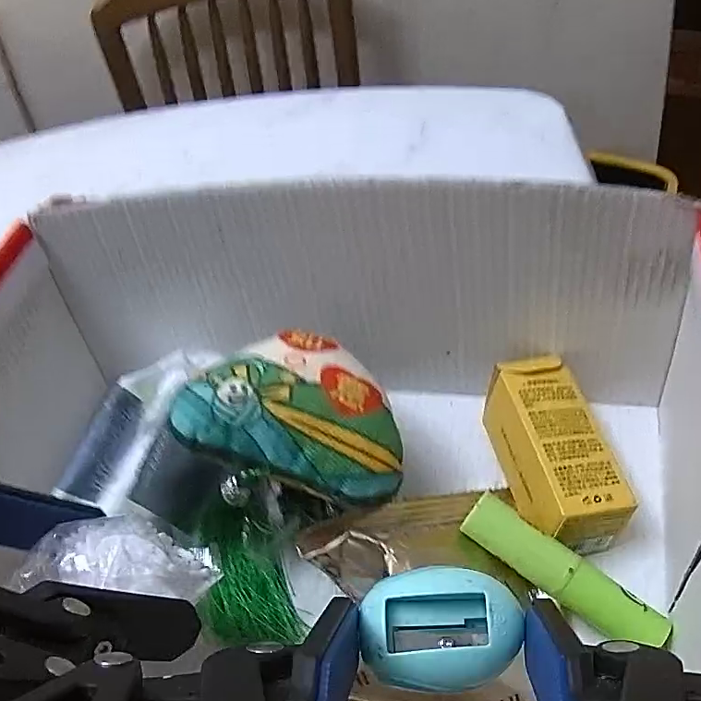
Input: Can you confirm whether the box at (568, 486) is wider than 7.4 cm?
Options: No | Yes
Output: No
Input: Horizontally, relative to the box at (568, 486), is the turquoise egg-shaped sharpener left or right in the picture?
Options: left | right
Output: left
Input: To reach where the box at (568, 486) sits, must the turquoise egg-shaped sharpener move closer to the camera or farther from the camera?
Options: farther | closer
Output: farther
